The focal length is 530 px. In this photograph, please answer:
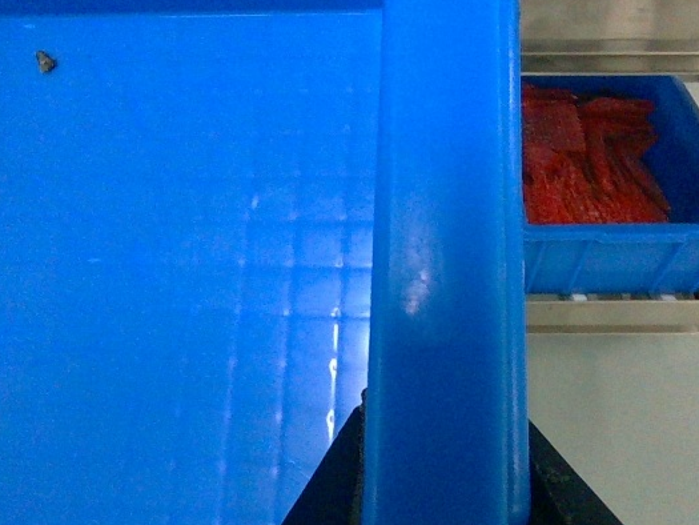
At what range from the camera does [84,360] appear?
0.236m

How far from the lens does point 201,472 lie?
0.705ft

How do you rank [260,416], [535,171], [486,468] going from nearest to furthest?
[486,468] → [260,416] → [535,171]

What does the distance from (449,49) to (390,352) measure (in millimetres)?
41

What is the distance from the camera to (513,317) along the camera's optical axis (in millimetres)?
63

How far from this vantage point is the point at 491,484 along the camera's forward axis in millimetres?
59

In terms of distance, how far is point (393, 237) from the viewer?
0.066 meters

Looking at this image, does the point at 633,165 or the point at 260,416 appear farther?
the point at 633,165

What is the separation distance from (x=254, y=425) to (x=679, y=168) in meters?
0.904

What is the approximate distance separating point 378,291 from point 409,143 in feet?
0.065

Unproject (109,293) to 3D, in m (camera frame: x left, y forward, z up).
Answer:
(0.107, 0.243, -0.014)

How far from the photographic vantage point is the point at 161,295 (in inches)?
9.43

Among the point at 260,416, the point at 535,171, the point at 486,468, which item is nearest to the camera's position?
the point at 486,468

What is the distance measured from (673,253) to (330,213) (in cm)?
72.3

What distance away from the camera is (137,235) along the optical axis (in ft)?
0.817

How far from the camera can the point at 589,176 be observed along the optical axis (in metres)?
0.883

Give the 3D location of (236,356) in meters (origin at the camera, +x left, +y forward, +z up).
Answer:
(0.048, 0.229, -0.040)

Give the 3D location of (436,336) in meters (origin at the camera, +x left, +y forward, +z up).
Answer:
(-0.010, 0.064, -0.009)

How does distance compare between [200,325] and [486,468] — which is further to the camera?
[200,325]

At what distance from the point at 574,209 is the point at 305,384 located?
0.743 metres

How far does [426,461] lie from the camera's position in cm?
6.0

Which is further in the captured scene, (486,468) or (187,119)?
(187,119)

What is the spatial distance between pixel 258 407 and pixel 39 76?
0.207 metres
